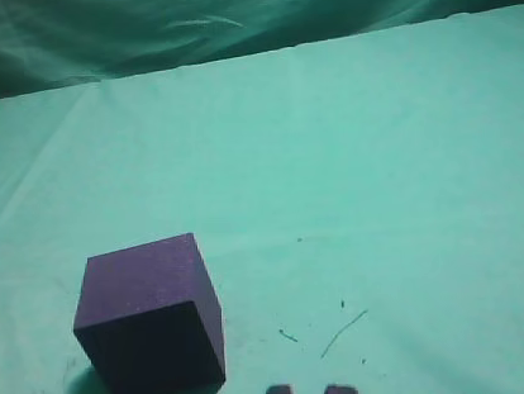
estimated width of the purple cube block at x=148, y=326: 7.4 centimeters
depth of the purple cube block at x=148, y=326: 28.3 centimeters
